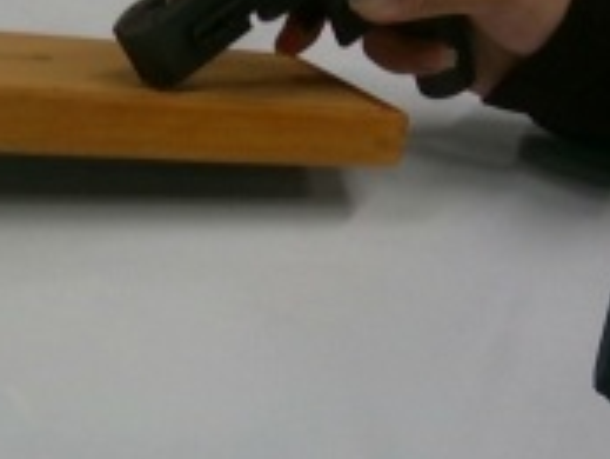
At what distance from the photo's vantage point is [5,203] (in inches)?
10.01

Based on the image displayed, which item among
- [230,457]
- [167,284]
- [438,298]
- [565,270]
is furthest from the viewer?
[565,270]

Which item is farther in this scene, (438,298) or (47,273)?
(438,298)

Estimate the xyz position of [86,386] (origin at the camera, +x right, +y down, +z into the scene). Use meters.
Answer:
(-0.057, 0.041, 0.192)

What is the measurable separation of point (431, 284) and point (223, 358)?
0.09 metres

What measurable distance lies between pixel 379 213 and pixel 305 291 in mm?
64

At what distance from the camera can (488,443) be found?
0.21m

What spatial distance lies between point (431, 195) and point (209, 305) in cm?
12.7

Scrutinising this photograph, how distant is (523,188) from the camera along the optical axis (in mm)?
348

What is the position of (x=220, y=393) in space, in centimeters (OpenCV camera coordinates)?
(-2.3, 4.3, 20.3)

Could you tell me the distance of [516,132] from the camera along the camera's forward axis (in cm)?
40.1

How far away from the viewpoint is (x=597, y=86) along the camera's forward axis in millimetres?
320

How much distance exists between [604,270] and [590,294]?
0.02 m

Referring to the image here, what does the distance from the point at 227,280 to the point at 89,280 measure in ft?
0.14

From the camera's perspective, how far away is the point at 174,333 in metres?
0.22

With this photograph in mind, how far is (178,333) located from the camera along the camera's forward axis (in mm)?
219

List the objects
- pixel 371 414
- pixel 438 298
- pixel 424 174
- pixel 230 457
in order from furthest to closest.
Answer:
pixel 424 174, pixel 438 298, pixel 371 414, pixel 230 457

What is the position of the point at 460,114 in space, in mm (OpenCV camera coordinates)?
(75, -58, 406)

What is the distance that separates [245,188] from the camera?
297mm

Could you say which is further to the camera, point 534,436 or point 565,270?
point 565,270

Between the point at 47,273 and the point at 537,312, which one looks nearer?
the point at 47,273

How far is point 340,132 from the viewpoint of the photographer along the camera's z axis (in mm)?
267

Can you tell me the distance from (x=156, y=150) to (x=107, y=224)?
0.03 metres
